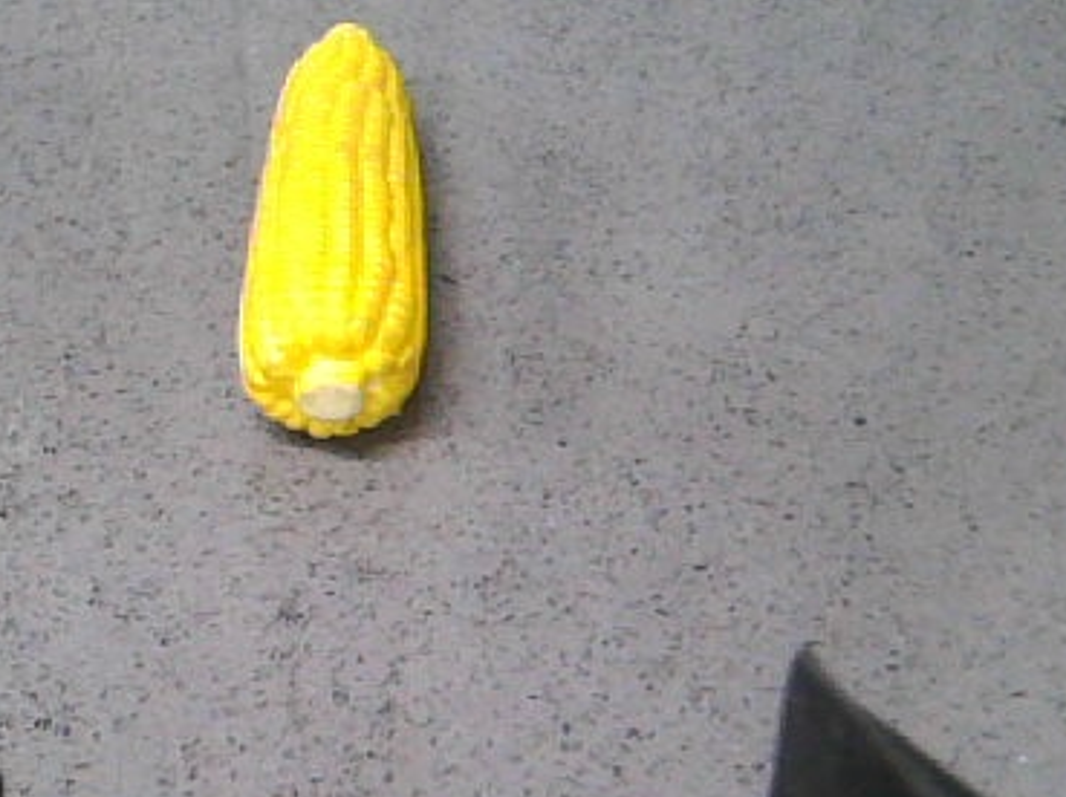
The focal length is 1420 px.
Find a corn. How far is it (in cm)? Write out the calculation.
Location: (336, 284)
Edges: (252, 231), (423, 231)
Span in the image = 423 - 252 = 171 px
True span ≈ 4.8 cm
Distance from the camera = focal length · true span / span in the image = 1420 · 4.8 / 171 = 39.9 cm
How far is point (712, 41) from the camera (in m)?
0.534
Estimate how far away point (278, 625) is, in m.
0.351
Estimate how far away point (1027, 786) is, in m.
0.319
